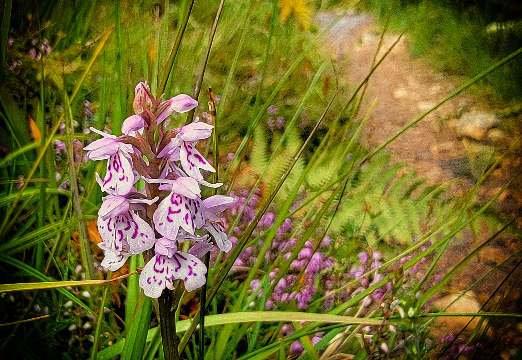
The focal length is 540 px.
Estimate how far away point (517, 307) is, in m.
0.243
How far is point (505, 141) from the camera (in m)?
0.249
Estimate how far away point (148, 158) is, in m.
0.166
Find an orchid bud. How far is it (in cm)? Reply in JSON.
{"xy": [176, 106], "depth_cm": 17.0}
